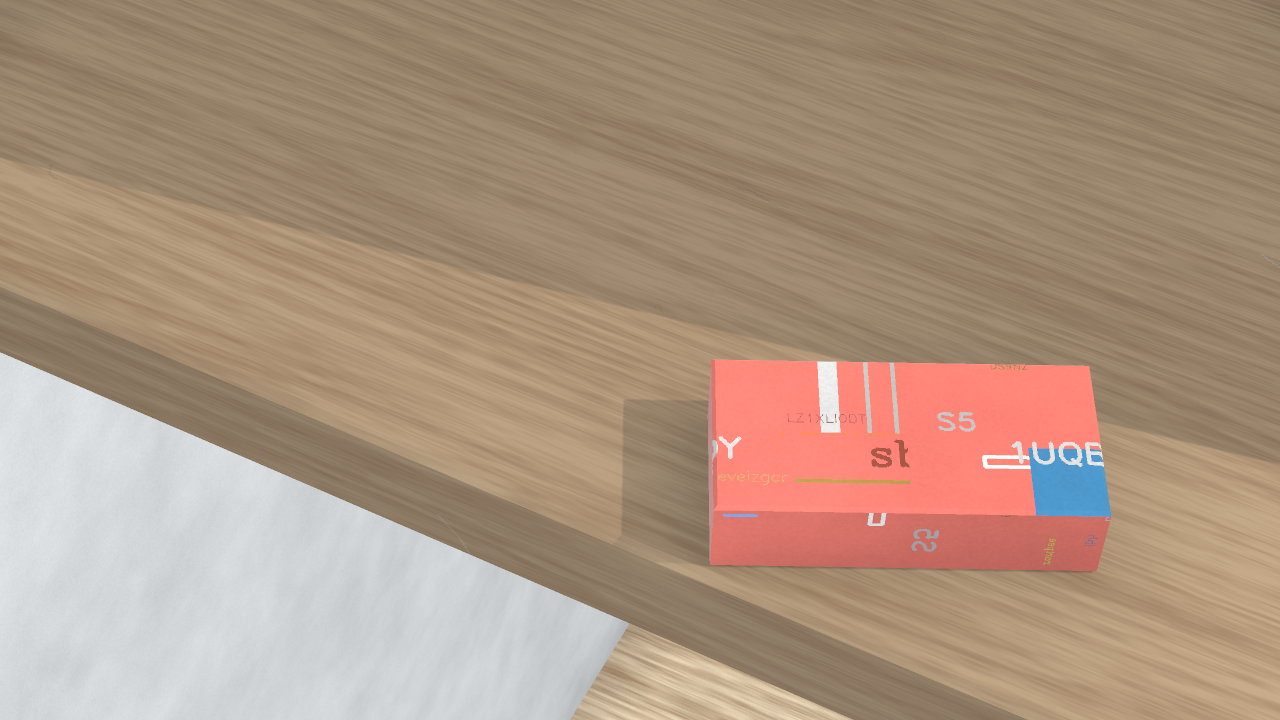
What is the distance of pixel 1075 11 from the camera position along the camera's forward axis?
2.039ft

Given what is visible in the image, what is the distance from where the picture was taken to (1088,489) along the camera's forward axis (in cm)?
49.6

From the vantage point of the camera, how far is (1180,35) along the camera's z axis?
0.616 m

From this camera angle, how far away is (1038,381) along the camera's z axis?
1.687ft

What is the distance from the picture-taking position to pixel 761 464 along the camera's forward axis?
0.498 metres

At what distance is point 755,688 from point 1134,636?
3.160 feet

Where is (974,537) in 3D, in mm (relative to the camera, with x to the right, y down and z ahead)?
(68, 36, 498)

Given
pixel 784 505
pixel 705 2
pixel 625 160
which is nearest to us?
pixel 784 505

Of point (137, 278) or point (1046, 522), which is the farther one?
point (137, 278)

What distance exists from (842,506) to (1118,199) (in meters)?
0.131

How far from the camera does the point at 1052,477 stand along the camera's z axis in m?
0.497

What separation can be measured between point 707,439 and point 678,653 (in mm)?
950

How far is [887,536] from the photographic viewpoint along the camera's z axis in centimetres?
49.8

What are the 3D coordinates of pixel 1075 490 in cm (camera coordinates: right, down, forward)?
(8.8, 2.6, 49.5)

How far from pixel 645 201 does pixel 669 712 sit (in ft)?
2.943

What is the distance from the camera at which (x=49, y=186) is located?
575 mm
